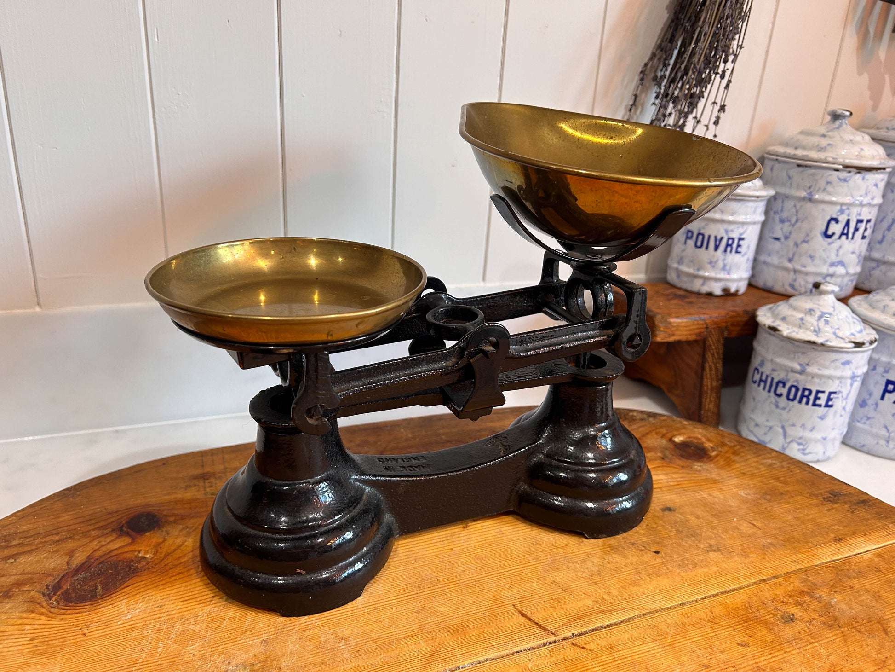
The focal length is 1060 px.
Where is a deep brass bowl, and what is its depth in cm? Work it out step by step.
Position in the image: (597, 170)
Opposite edges: (473, 151), (758, 176)
Apparent span = sqrt((758 - 473)**2 + (176 - 151)**2) = 286 px
Actual span ~ 18.6 cm
Distance = focal length * actual span / apparent span = 1060 * 18.6 / 286 = 68.9 cm
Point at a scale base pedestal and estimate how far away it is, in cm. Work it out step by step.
Position in the image: (383, 499)
Opposite edges: (200, 546), (641, 449)
Apparent span = sqrt((641 - 200)**2 + (546 - 449)**2) = 452 px
Actual span ~ 29.5 cm
Distance = focal length * actual span / apparent span = 1060 * 29.5 / 452 = 69.2 cm
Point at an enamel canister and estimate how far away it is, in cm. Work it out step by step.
Position in the image: (805, 373)
Opposite edges: (785, 453), (828, 284)
Apparent span = sqrt((828 - 785)**2 + (453 - 284)**2) = 174 px
Actual span ~ 15.5 cm
Distance = focal length * actual span / apparent span = 1060 * 15.5 / 174 = 94.4 cm
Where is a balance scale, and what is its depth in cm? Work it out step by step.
Position in the image: (450, 358)
Opposite edges: (199, 547), (732, 148)
Apparent span = sqrt((732 - 199)**2 + (547 - 148)**2) = 666 px
Actual span ~ 42.5 cm
Distance = focal length * actual span / apparent span = 1060 * 42.5 / 666 = 67.6 cm
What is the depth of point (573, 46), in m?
0.92
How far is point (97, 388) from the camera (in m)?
0.87
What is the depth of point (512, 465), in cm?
73.3
